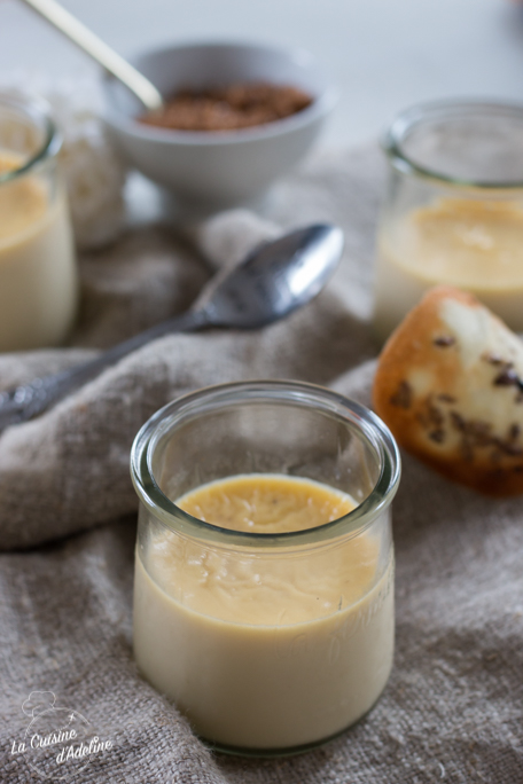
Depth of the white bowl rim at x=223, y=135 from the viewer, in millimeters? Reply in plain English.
The white bowl rim at x=223, y=135 is at a depth of 577 millimeters.
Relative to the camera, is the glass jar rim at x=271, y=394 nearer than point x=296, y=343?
Yes.
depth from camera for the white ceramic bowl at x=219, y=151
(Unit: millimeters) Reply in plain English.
In this image, the depth of the white ceramic bowl at x=219, y=151 is roughly 566 millimeters.
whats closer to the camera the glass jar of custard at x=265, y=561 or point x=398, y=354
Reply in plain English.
From the camera's viewpoint, the closer of the glass jar of custard at x=265, y=561 and point x=398, y=354 is the glass jar of custard at x=265, y=561.
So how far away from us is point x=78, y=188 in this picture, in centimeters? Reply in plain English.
From the lens, point x=78, y=188 is about 57 centimeters away.
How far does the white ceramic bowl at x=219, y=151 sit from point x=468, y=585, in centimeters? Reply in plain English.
From point x=468, y=585 to the white ceramic bowl at x=219, y=151 it is 23 centimeters.
